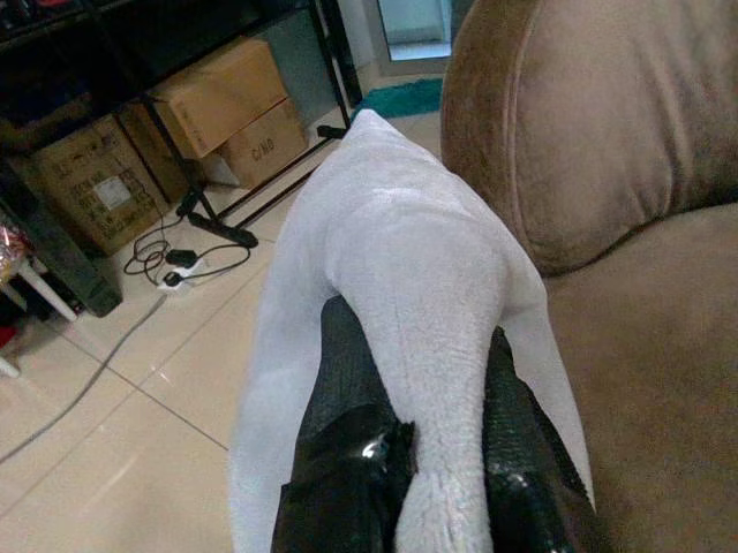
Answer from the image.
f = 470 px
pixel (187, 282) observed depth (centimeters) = 131.5
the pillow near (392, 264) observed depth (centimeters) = 6.7
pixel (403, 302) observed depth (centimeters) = 6.3
